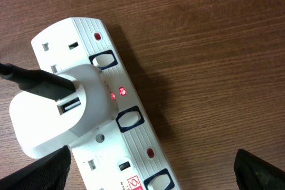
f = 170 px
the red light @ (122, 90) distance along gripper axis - 5.7 cm.
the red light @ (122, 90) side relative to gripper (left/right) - Left.
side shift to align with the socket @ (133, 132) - 1.5 cm left.
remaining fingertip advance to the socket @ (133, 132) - 3.8 cm.
